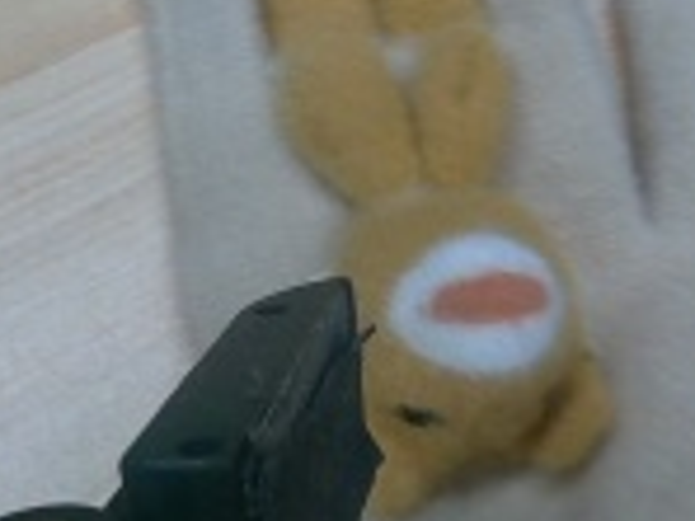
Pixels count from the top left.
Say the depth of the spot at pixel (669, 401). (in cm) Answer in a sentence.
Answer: The distance from the camera to the spot at pixel (669, 401) is 14.6cm.
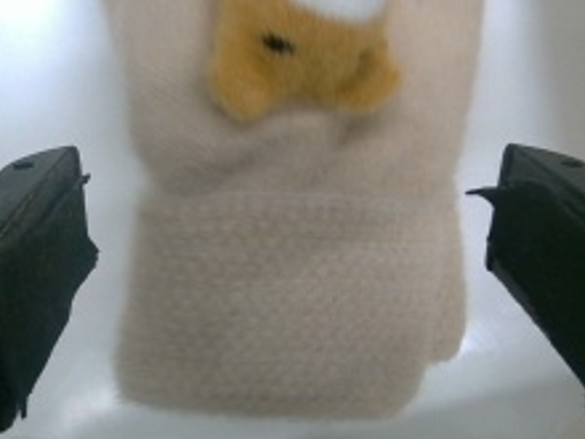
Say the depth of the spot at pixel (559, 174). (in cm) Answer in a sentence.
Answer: The distance from the camera to the spot at pixel (559, 174) is 9.4cm.
